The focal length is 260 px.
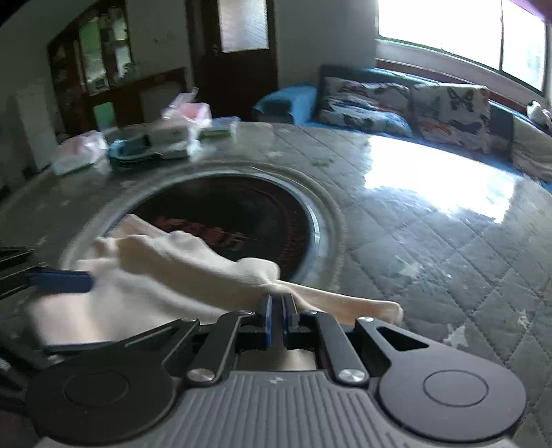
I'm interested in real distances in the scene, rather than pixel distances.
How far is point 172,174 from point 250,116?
2.221 metres

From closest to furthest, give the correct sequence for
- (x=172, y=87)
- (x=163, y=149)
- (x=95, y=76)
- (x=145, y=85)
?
(x=163, y=149) → (x=145, y=85) → (x=172, y=87) → (x=95, y=76)

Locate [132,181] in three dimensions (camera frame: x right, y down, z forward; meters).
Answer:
(-0.222, -0.089, 0.345)

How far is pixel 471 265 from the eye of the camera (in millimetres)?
191

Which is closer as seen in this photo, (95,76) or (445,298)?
(445,298)

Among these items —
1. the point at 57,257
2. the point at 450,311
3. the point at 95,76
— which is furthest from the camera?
the point at 95,76

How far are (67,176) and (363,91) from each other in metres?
1.730

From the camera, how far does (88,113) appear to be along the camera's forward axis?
9.061 ft

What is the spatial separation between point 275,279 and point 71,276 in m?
0.171

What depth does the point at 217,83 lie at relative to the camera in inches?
86.09

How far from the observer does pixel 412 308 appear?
0.167 meters

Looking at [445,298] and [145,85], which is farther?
[145,85]

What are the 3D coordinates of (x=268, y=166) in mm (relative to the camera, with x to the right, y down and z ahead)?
(-11, -101, 346)

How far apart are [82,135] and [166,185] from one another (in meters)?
0.344

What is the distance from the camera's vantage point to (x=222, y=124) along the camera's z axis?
0.458 metres

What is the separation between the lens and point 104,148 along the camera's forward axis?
1.541 ft

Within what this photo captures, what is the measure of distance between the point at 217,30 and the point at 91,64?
9.582 ft

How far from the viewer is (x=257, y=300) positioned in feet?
0.518

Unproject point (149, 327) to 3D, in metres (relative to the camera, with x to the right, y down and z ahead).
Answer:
(-0.080, 0.057, 0.143)

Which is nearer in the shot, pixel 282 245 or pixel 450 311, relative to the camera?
pixel 450 311

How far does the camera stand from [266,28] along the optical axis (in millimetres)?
1718

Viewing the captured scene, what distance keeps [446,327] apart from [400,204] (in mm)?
156

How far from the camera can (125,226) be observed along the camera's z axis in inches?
9.88
